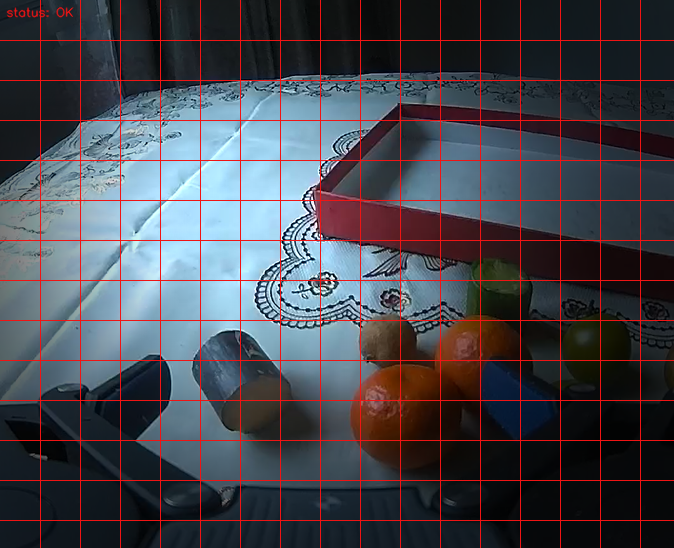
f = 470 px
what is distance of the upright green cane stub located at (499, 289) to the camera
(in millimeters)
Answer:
213
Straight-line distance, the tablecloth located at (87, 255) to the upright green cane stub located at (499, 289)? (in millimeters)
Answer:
284
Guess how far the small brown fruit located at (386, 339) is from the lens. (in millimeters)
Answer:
212
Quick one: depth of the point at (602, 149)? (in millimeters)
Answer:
354
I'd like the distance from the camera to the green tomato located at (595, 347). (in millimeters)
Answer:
184
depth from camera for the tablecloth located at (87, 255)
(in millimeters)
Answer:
320
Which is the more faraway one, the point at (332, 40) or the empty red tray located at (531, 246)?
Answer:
point at (332, 40)
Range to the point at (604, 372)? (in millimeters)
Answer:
182
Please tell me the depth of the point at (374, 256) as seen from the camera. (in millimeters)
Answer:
292
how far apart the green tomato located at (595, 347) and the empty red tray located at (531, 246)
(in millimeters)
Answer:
79
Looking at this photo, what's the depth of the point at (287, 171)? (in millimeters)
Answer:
395
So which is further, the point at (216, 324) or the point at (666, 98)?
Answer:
point at (666, 98)
